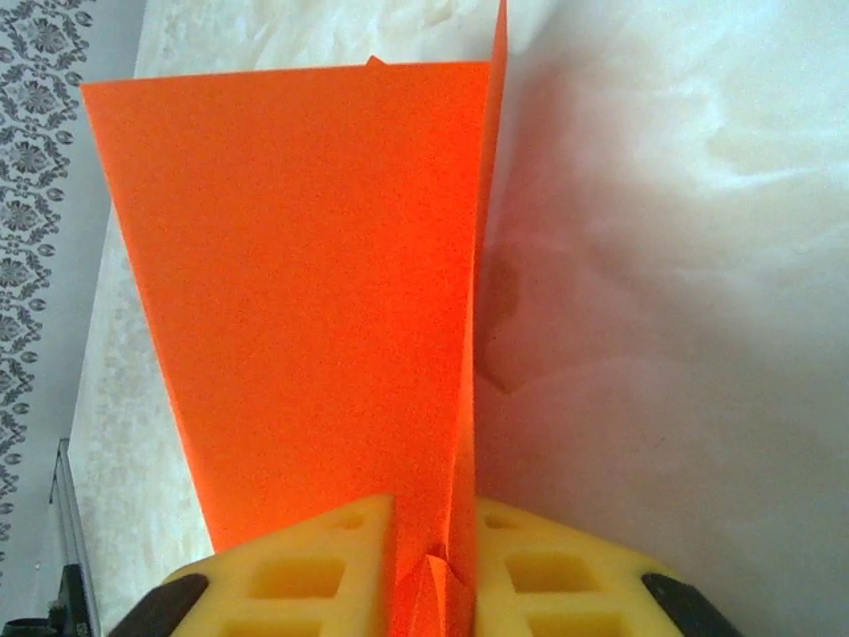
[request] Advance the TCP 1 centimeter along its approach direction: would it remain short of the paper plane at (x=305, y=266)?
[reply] Yes
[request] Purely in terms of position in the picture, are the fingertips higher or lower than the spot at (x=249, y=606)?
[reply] Higher
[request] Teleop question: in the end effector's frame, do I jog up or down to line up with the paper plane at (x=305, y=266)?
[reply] Up
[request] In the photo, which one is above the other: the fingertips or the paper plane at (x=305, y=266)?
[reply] The paper plane at (x=305, y=266)
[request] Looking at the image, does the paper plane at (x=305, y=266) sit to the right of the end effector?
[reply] No
